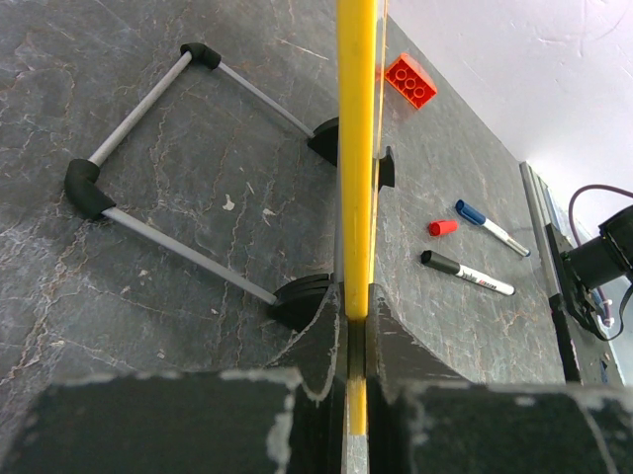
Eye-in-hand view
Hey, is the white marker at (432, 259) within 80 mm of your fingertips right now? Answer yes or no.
no
